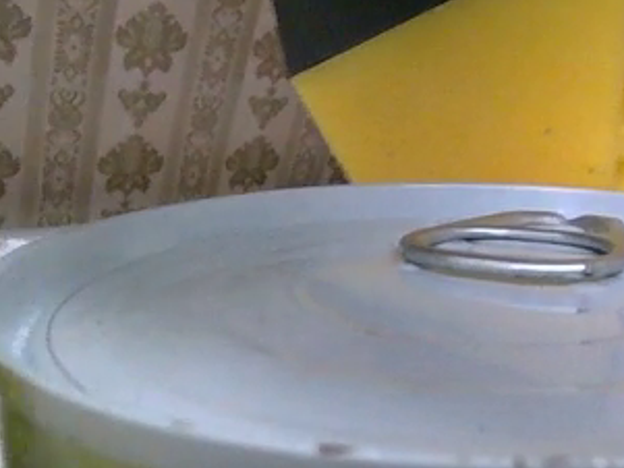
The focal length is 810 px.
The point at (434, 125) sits 118 mm from the camera.
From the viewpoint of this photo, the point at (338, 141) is 130 mm away.
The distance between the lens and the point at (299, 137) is 975 mm.
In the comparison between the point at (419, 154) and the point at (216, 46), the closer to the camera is the point at (419, 154).
